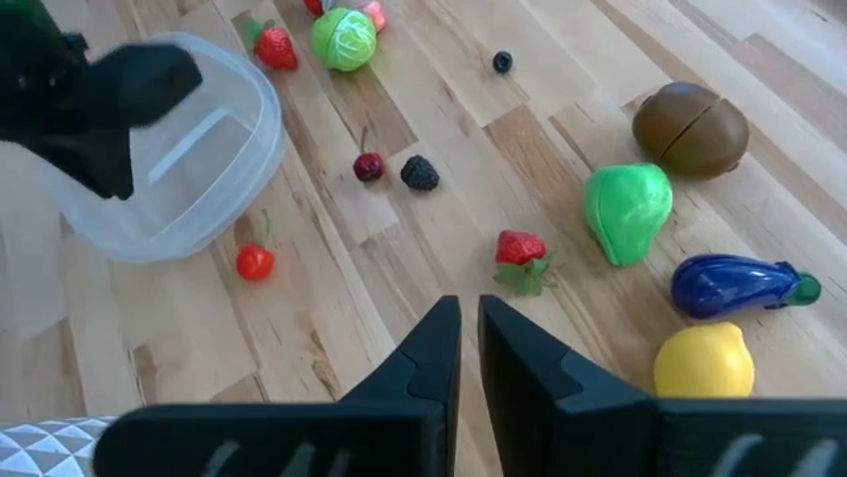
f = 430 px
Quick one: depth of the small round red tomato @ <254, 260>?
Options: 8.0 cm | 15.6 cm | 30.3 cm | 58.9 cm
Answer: 30.3 cm
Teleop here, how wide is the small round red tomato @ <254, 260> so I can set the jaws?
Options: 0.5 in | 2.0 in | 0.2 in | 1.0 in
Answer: 1.0 in
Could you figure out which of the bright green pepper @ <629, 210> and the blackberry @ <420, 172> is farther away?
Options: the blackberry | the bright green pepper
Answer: the blackberry
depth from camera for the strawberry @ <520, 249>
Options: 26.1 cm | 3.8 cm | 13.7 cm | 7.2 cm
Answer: 26.1 cm
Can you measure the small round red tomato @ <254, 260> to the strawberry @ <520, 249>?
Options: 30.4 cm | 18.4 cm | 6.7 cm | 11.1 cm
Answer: 18.4 cm
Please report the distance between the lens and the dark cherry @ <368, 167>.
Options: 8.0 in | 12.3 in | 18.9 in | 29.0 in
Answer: 12.3 in
